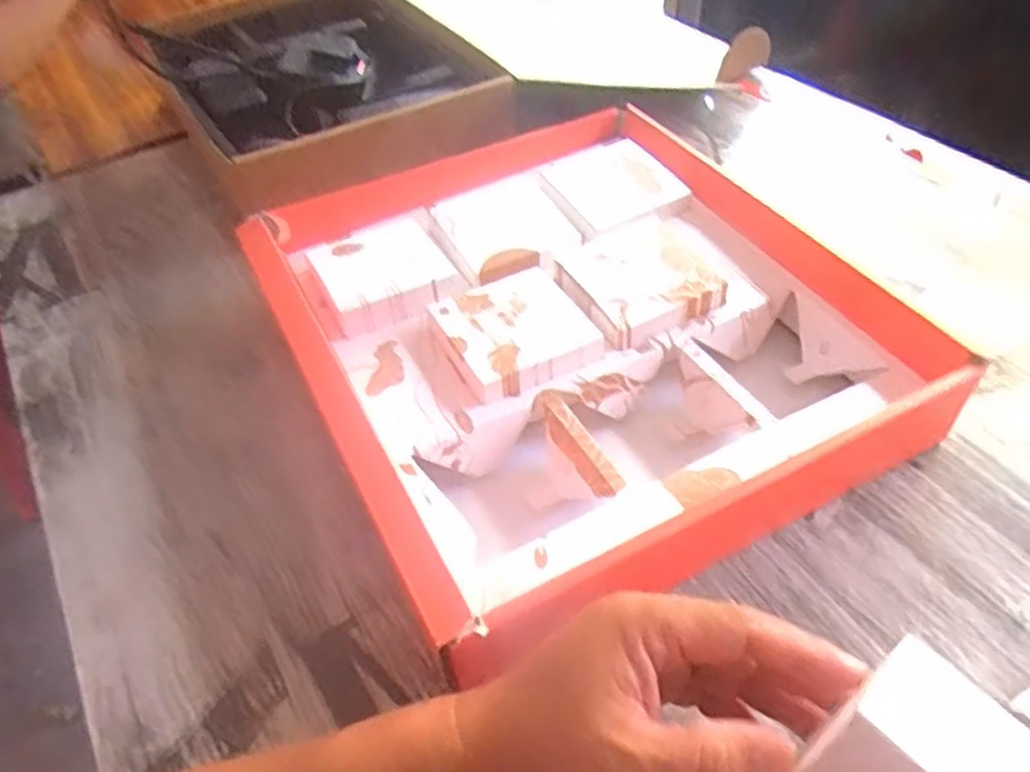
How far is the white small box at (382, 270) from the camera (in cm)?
53.8
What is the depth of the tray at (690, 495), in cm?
52.0
